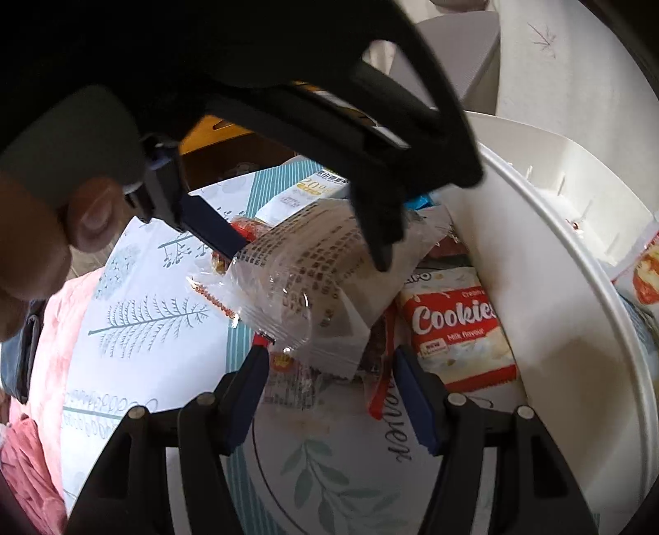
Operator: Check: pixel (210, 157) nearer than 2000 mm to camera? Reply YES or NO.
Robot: YES
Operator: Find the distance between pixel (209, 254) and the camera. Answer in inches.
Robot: 8.3 in
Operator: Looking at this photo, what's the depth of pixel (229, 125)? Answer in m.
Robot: 0.764 m
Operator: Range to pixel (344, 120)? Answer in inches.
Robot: 2.3 in
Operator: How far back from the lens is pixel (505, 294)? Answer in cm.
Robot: 12.4 cm
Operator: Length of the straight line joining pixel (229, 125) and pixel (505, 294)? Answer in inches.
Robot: 39.7 in
